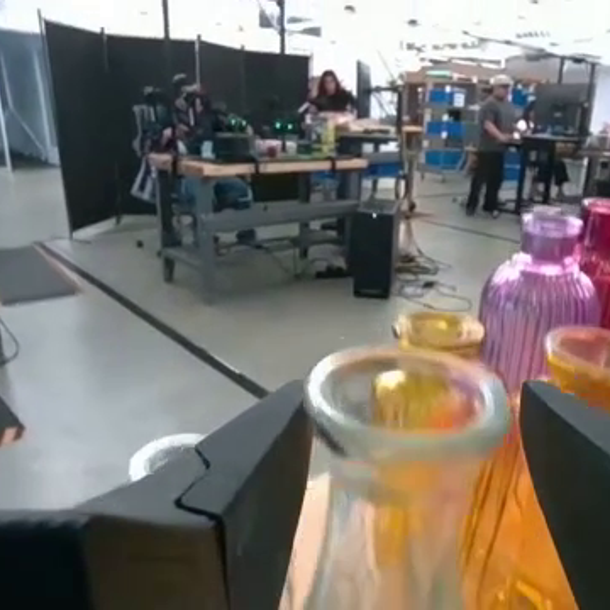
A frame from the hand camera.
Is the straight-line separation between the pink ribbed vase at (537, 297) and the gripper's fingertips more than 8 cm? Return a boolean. true
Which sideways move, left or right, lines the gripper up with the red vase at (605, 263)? right
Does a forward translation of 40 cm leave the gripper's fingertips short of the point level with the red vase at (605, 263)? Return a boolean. false
